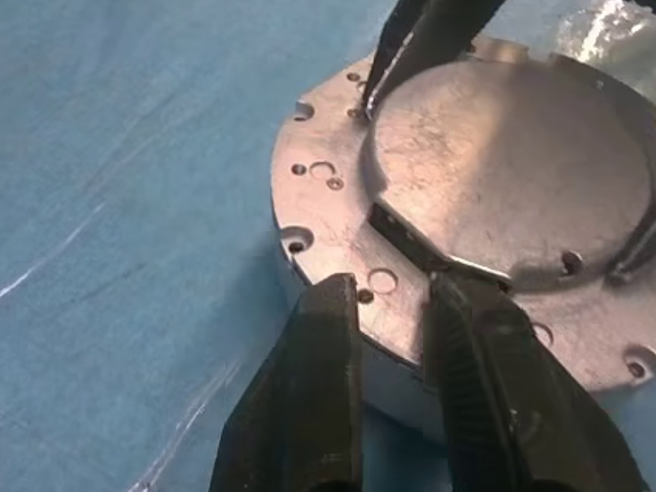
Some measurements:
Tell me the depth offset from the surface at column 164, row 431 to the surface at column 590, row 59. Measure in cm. 8.1 cm
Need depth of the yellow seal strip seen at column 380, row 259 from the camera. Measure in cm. No yellow seal strip in view
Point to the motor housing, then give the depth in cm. column 328, row 182, 12.3 cm
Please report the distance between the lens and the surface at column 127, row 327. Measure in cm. 14.1 cm
